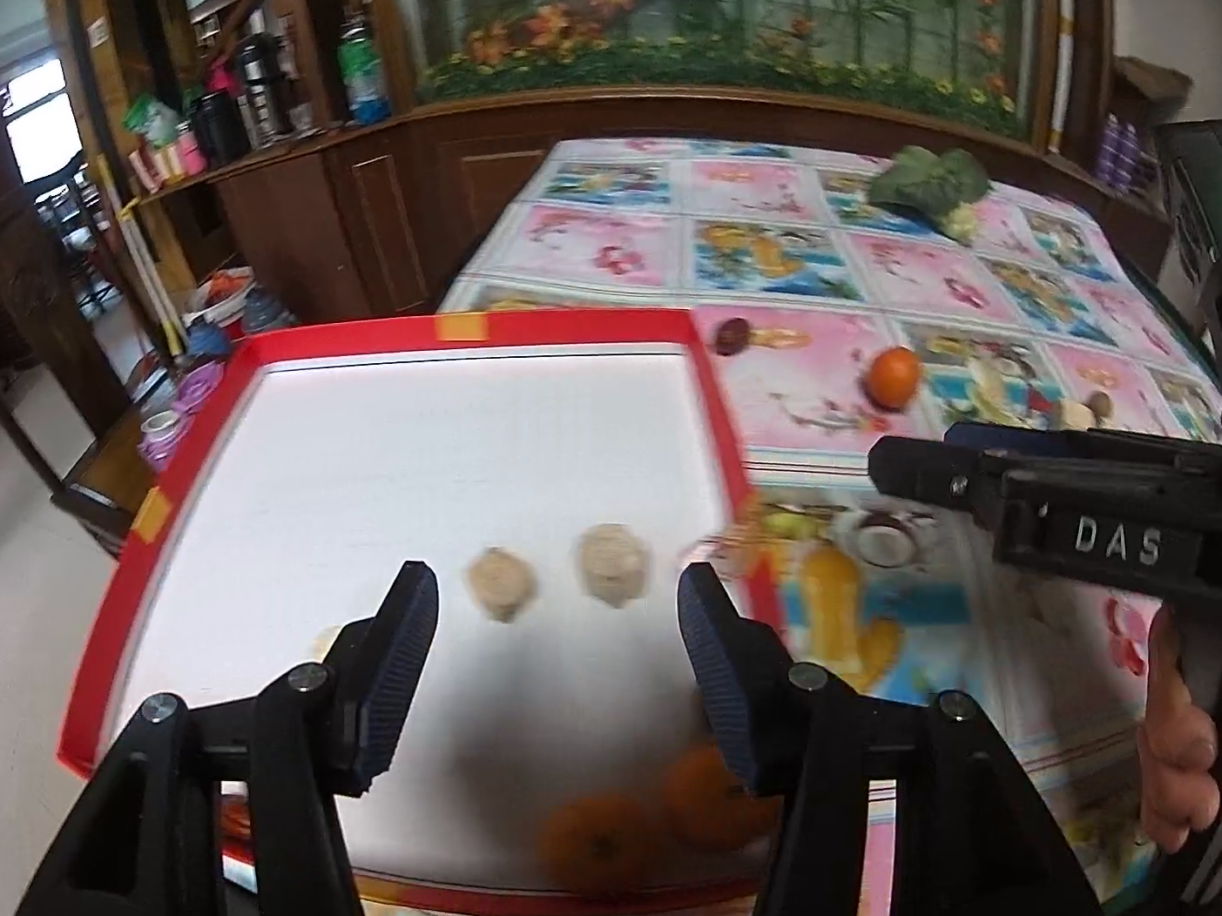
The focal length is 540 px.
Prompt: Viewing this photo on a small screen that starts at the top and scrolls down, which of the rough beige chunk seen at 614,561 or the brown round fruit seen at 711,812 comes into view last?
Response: The brown round fruit

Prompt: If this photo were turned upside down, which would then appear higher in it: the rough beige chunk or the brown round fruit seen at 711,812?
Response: The brown round fruit

